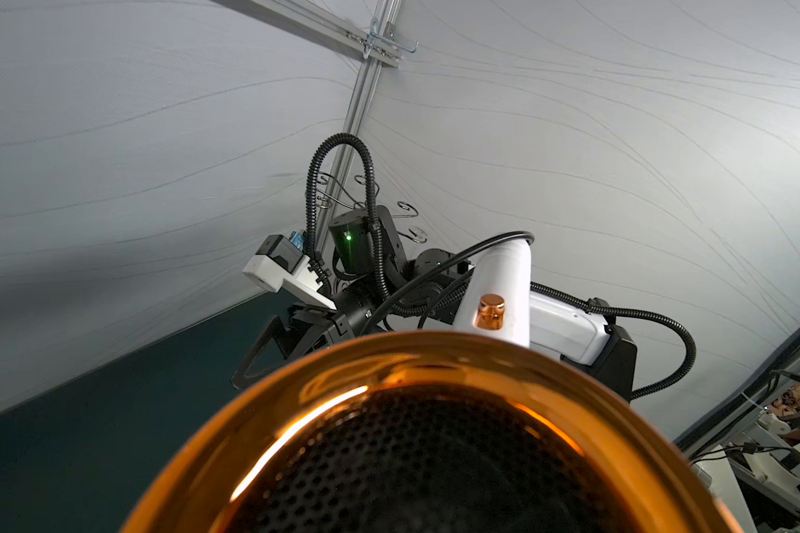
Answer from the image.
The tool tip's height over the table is 47.5 centimetres.
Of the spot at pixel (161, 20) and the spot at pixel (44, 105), the spot at pixel (44, 105) is lower.
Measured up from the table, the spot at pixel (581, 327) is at 40.5 centimetres.
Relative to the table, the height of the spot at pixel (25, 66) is 41.5 centimetres.
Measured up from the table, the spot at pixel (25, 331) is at 10.8 centimetres.
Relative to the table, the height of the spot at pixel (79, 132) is 35.5 centimetres.
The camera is 56.0 centimetres above the table.
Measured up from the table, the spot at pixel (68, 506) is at 0.0 centimetres.
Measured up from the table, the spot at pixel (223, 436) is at 49.5 centimetres.
